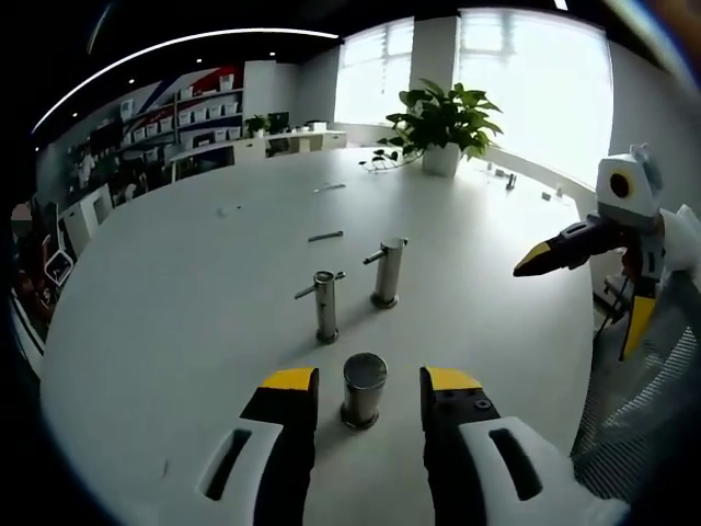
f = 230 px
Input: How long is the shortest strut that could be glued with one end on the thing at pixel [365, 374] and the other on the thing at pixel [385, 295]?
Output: 10 cm
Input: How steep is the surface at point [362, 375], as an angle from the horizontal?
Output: 2 deg
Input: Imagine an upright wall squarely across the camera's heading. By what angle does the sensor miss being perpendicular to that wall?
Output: 55 deg
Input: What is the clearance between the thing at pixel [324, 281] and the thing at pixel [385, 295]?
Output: 5 cm
